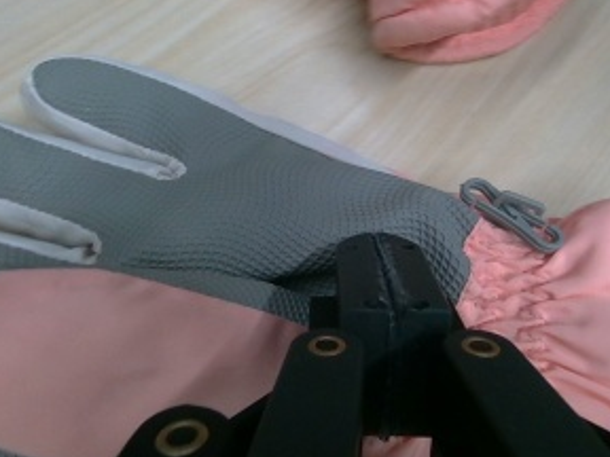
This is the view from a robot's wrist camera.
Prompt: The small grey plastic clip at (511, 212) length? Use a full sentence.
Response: The maximum extent of the small grey plastic clip at (511, 212) is roughly 3.2 cm.

